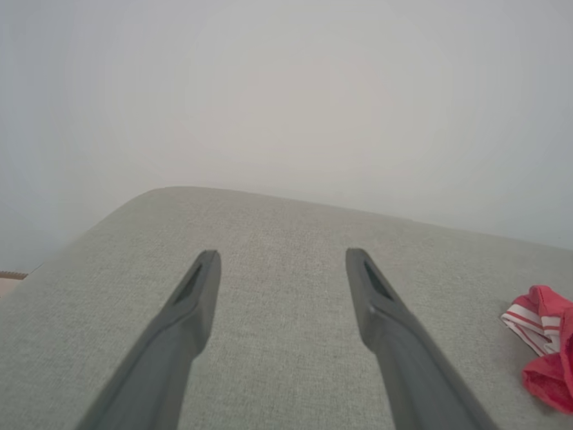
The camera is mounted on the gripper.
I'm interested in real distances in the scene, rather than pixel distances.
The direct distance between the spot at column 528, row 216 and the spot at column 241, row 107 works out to 62.5 centimetres.
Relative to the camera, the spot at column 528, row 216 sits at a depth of 64.6 centimetres.
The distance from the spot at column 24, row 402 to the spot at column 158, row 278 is 13.3 centimetres.
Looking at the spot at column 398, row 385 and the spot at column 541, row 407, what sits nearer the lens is the spot at column 398, row 385.
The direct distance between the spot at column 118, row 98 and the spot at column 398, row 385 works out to 69.3 centimetres.
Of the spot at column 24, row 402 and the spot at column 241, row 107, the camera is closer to the spot at column 24, row 402.
